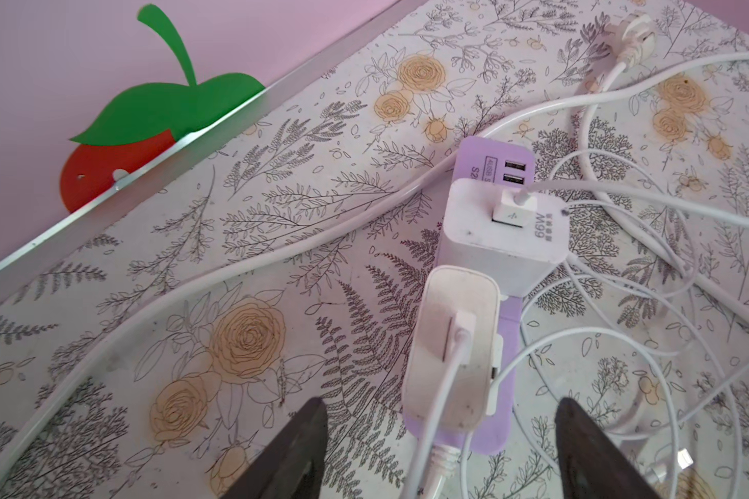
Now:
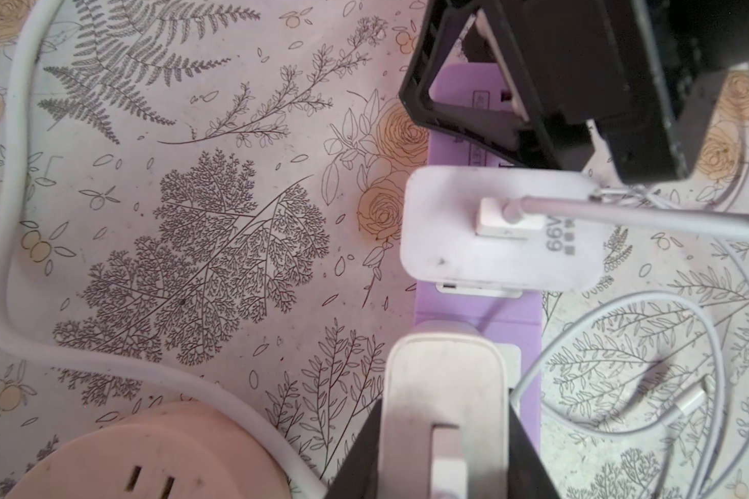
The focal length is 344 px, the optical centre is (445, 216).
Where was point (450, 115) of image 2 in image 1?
moved
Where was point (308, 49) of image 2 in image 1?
[553, 399]
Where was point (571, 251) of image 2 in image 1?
moved
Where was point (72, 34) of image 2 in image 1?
[314, 374]
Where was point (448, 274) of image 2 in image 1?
moved
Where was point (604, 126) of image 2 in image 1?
moved
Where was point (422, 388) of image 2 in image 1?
moved
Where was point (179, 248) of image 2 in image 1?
out of view
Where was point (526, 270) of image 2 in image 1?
moved
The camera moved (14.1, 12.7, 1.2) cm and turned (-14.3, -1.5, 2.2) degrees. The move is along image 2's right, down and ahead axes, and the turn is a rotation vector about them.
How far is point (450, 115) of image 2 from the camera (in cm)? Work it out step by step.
Same point in image 1: it moved, so can't triangulate
Estimated depth ≈ 12.8 cm
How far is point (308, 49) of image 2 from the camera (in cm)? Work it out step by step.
Same point in image 1: (553, 399)
Lens distortion: small, but non-square pixels can throw off triangulation
Estimated depth ≈ 18.8 cm
